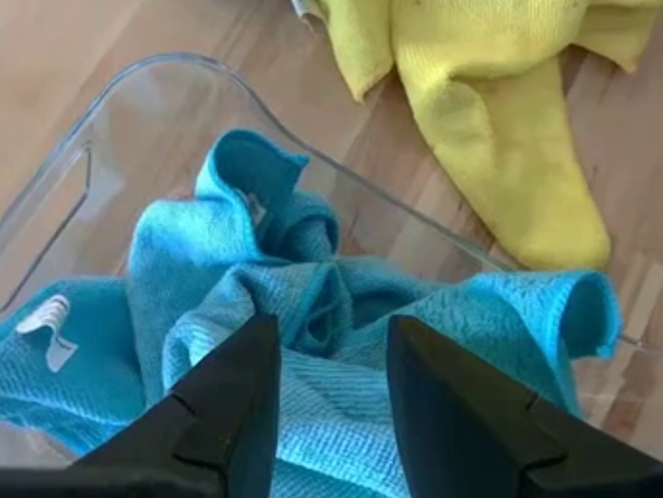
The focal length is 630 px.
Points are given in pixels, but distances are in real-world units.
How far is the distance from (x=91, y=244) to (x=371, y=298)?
14.0 cm

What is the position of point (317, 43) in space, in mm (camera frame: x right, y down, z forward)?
(-8, -110, 334)

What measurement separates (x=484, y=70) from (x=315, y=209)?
0.401 feet

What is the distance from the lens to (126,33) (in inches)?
12.55

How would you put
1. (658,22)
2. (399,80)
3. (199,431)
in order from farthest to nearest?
(658,22) > (399,80) > (199,431)

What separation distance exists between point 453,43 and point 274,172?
132 mm

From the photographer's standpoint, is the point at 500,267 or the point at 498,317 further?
the point at 500,267

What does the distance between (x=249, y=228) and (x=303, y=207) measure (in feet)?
0.121

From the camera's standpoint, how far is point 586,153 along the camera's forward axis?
34.5cm

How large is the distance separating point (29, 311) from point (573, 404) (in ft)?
0.660

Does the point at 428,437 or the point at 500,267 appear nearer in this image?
the point at 428,437

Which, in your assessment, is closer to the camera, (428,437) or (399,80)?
(428,437)

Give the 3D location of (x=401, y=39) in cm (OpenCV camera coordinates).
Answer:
(3.6, -10.8, 32.3)

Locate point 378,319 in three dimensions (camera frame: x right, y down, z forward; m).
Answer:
(0.018, 0.027, 0.244)

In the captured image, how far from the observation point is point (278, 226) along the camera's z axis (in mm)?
252

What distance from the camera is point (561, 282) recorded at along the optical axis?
210 mm

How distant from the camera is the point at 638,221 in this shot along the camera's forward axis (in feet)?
1.124

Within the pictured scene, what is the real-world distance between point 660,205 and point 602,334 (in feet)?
0.526

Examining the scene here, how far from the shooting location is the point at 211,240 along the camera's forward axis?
0.770 ft

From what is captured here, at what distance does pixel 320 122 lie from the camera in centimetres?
32.6

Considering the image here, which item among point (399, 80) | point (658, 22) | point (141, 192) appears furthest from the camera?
point (658, 22)

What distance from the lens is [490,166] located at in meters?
0.311

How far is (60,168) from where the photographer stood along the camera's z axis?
0.301m
